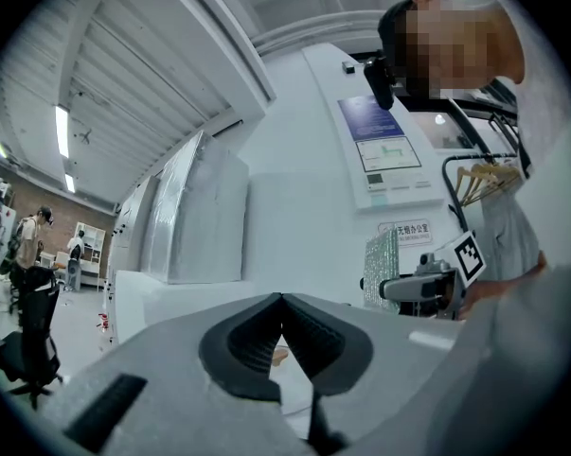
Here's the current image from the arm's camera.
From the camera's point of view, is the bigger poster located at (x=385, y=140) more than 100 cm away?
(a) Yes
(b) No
b
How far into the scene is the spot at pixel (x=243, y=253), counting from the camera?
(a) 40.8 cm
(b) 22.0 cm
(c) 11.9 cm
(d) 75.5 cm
d
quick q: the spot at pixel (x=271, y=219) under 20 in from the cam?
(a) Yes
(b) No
b
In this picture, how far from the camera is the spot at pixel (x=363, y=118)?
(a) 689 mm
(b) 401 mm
a
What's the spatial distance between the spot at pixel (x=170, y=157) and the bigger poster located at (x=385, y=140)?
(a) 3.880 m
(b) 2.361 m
b
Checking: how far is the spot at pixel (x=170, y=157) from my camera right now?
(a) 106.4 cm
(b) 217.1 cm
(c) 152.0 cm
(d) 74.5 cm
c
